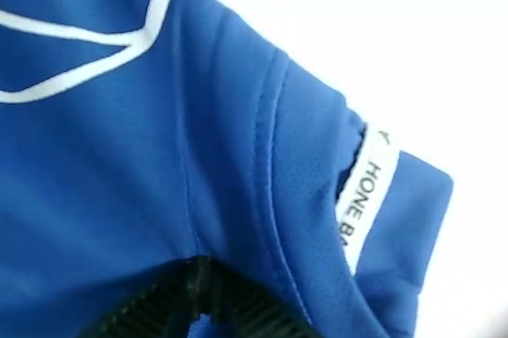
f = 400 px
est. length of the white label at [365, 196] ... 3.3cm
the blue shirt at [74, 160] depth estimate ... 11.5cm
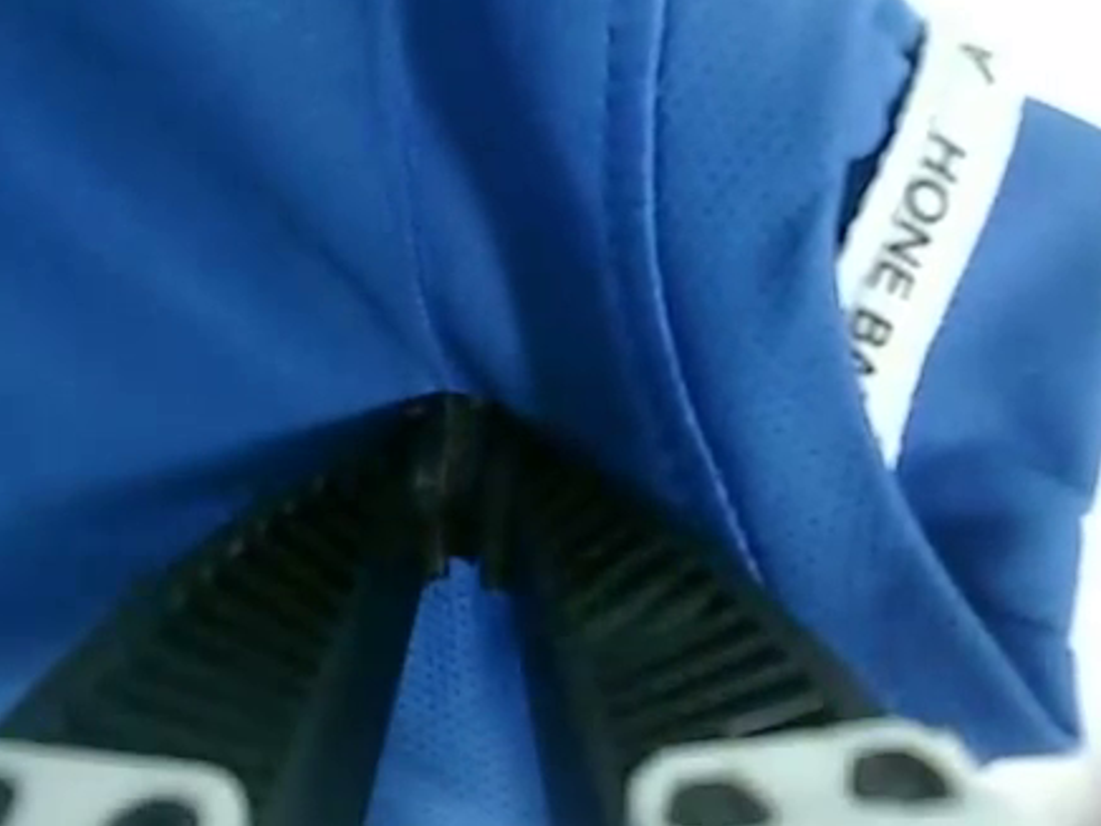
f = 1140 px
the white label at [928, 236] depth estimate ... 11.3cm
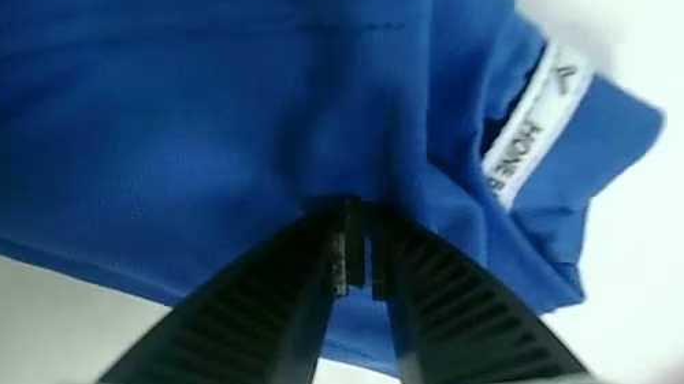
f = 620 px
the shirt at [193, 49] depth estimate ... 12.8cm
